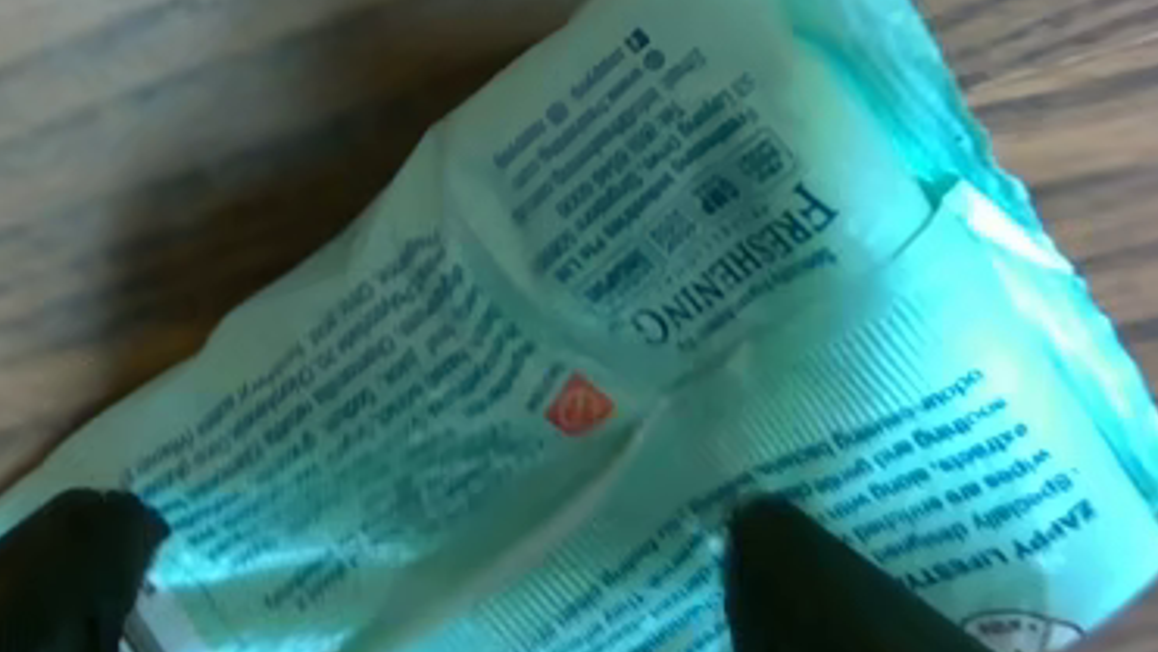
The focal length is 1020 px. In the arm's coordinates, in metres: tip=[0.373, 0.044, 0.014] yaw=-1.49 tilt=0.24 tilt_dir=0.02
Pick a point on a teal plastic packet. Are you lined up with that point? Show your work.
Teal plastic packet: pixel (697, 291)
Going straight down, the gripper lands at: (431, 491)
Gap right in the picture: about 0.026 m
Gap up in the picture: about 0.023 m
Picture right, in the arm's axes = (cos(yaw), sin(yaw)) = (cos(-1.49), sin(-1.49)) = (0.081, -0.997)
Picture up, in the arm's axes = (-sin(yaw), cos(yaw)) = (0.997, 0.081)
Move = gap right * picture right + gap up * picture up = 0.026 * (0.081, -0.997) + 0.023 * (0.997, 0.081) = (0.025, -0.024) m
Target = tip + move = (0.373, 0.044) + (0.025, -0.024) = (0.398, 0.020) m
Length of the move = sqrt(0.025^2 + (-0.024)^2) = 0.035 m
Lined up (within 0.02 m)? 0.035 >= 0.02, so no
